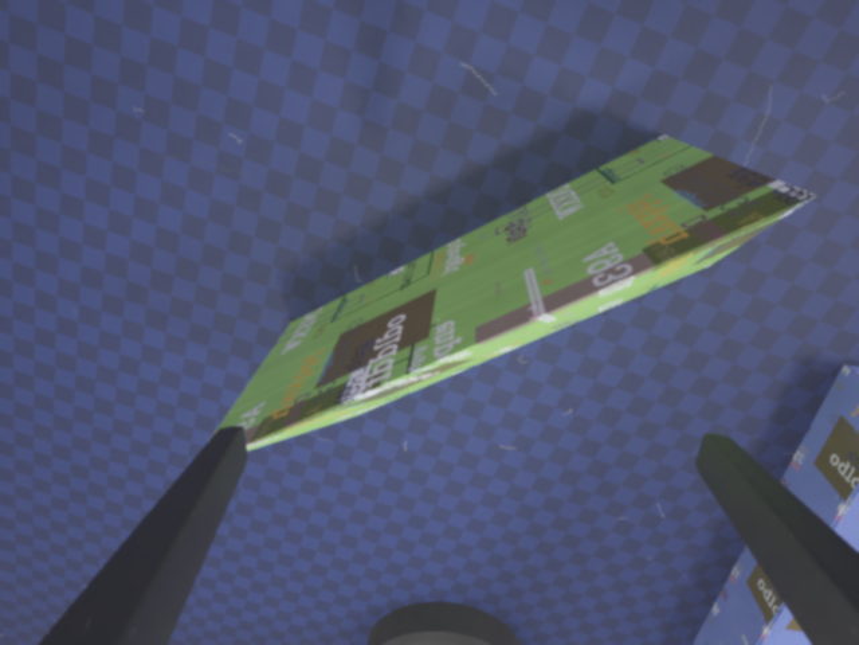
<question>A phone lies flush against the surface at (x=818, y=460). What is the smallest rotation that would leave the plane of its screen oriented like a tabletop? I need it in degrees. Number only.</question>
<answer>90</answer>
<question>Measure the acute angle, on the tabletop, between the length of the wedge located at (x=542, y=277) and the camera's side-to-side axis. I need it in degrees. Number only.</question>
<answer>29</answer>
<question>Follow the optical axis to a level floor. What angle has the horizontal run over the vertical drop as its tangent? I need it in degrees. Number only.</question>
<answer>27</answer>
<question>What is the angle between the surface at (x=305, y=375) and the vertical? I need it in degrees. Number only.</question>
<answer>0</answer>
